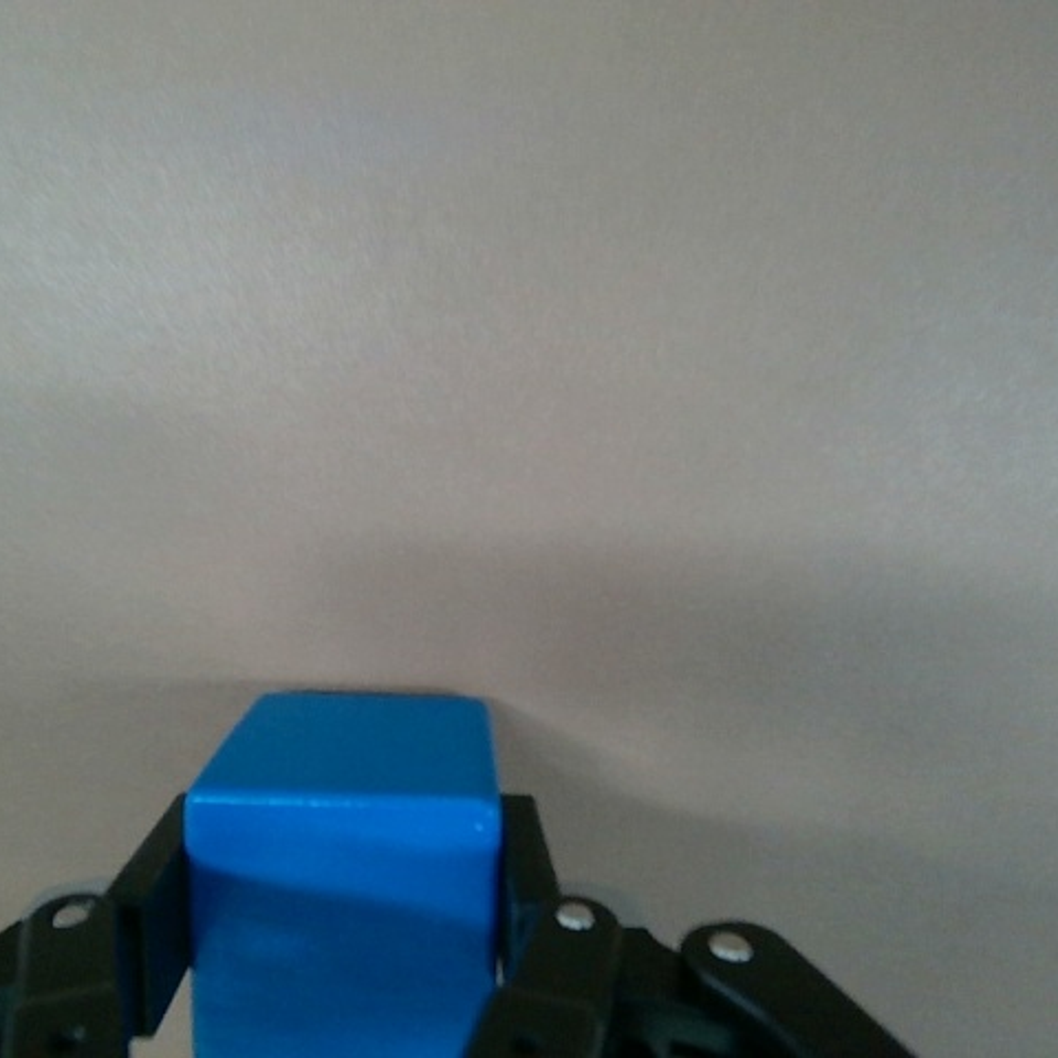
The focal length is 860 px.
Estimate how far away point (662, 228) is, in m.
0.170
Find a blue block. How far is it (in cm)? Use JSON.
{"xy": [344, 825], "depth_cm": 13.3}
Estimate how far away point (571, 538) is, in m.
0.178
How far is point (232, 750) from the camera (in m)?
0.149
